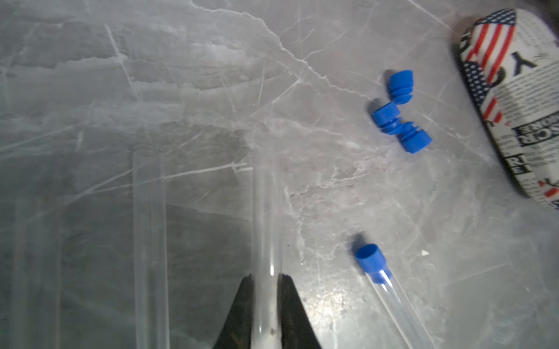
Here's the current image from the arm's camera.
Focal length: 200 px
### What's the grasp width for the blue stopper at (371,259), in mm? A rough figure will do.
15 millimeters

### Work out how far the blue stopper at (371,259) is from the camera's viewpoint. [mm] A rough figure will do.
120 millimeters

